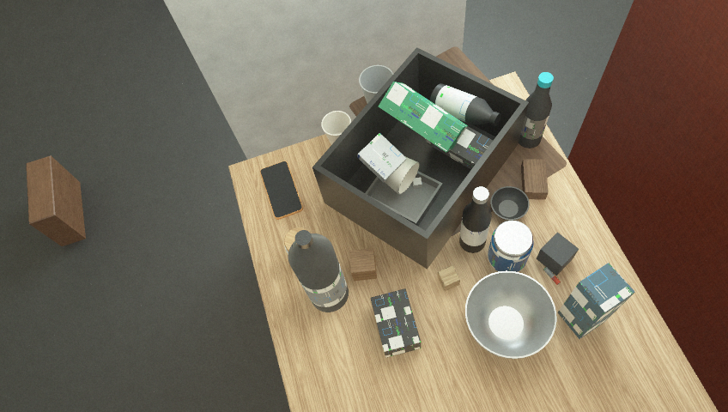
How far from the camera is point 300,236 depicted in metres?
1.015

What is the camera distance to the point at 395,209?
136.2 cm

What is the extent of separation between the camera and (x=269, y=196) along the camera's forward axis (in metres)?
1.409

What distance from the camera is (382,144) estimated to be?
1282mm

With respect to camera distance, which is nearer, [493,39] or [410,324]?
[410,324]

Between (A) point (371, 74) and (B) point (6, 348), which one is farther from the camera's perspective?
(B) point (6, 348)

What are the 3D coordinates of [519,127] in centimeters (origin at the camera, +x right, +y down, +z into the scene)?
(36.1, -18.2, 132.6)

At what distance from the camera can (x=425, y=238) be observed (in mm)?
1144

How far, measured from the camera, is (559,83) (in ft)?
8.601

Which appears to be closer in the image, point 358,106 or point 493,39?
point 358,106

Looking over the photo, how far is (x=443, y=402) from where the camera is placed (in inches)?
45.68

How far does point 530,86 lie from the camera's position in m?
2.631

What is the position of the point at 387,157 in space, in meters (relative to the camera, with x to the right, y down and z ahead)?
(0.053, -0.108, 1.277)

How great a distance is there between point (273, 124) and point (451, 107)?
81.8 cm

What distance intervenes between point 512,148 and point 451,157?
0.484ft

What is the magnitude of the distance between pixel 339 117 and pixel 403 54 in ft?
1.728

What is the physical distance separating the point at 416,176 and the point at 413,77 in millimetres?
247

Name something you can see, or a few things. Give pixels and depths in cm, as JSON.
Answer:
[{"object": "box", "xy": [381, 157], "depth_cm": 127.6}, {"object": "block", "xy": [534, 178], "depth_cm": 133.1}, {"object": "bottle", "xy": [318, 270], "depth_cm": 105.9}]
